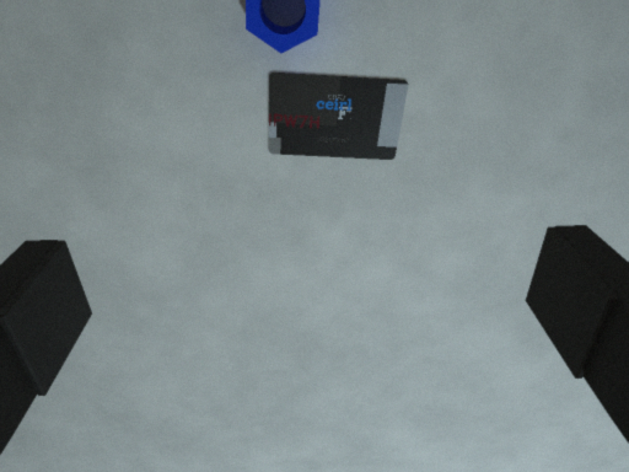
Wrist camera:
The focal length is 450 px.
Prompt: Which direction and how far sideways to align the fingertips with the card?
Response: Right: 2.0 centimeters.

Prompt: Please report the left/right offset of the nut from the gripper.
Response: Left: 1.2 centimeters.

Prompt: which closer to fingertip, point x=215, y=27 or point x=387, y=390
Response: Point x=215, y=27.

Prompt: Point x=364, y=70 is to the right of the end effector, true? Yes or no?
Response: Yes.

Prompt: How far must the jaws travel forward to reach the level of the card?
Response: 19.8 centimeters.

